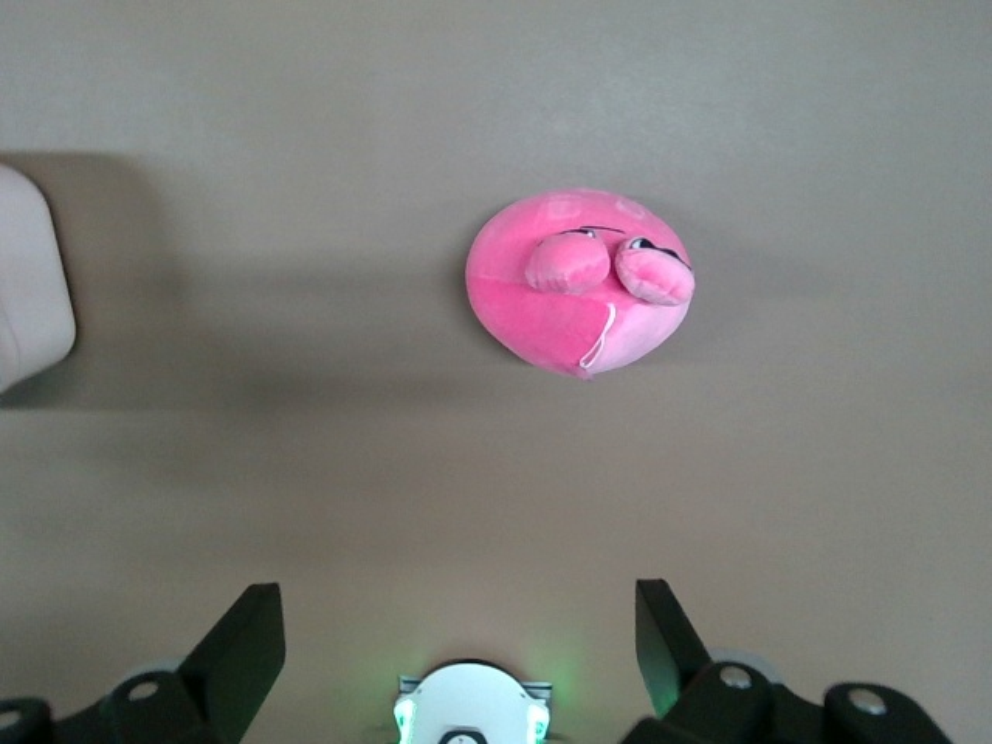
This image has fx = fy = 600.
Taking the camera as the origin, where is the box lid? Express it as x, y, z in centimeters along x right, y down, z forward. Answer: (-41.4, -8.4, 52.6)
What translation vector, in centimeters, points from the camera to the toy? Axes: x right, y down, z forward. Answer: (5.8, -5.2, 43.7)
